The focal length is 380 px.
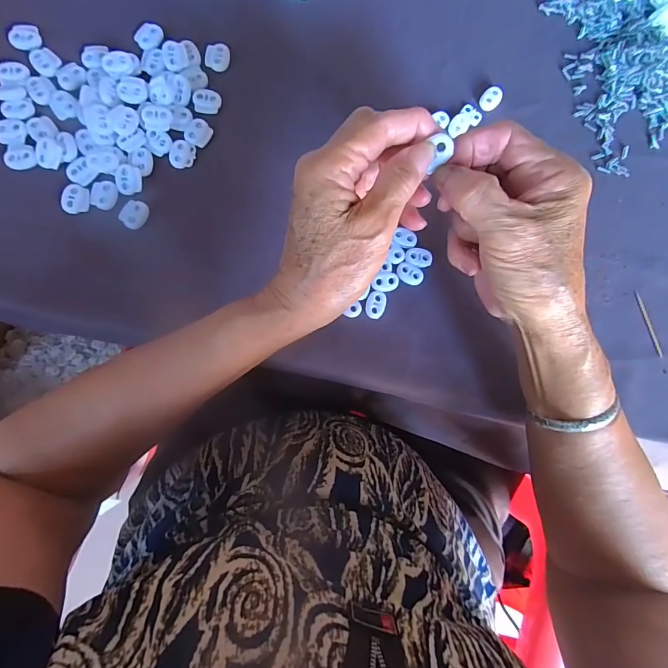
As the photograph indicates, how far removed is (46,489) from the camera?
22.3 cm

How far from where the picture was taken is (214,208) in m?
0.335

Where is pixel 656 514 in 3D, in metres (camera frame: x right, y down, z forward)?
(0.212, 0.119, 0.251)

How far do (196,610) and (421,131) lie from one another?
0.264 m

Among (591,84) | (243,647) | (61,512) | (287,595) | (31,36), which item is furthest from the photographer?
(591,84)

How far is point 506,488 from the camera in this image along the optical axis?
39.8 cm

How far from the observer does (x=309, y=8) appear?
0.331 m

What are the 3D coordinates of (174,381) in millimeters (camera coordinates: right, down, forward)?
(-94, 28, 227)

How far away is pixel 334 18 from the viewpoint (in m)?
0.332

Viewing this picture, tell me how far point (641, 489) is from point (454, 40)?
1.258 ft

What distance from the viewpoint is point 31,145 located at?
0.296m

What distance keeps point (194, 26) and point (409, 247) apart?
258mm

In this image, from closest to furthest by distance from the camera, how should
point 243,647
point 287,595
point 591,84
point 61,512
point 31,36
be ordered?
point 243,647
point 287,595
point 61,512
point 31,36
point 591,84

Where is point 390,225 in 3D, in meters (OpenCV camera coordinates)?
(0.029, -0.056, 0.198)

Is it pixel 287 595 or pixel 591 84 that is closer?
pixel 287 595

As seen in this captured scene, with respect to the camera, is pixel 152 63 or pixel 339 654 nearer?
pixel 339 654

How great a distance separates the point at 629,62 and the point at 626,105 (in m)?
0.037

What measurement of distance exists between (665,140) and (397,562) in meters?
0.431

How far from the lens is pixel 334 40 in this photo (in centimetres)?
32.9

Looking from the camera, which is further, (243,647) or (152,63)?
(152,63)

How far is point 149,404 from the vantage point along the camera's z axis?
0.755 ft

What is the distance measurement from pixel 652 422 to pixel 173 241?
436 mm

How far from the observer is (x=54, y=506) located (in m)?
0.224
